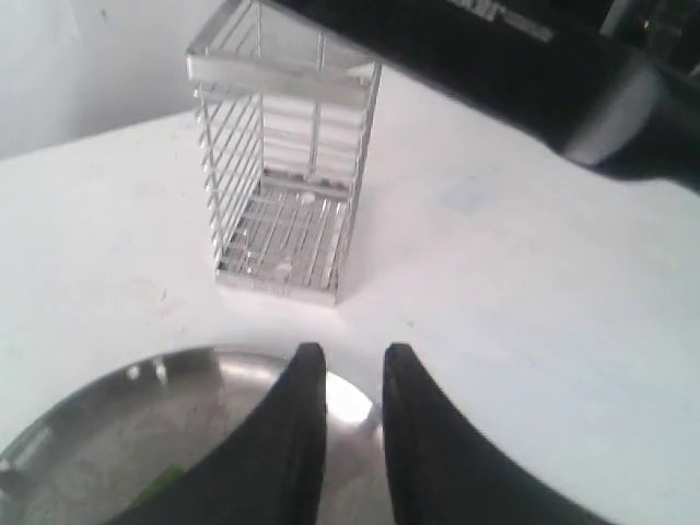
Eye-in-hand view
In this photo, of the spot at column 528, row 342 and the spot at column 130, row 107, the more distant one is the spot at column 130, row 107.
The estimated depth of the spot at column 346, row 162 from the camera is 544 mm.
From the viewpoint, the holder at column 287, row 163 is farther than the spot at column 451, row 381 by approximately 161 mm.
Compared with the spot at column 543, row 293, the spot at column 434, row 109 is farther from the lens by 216 mm.
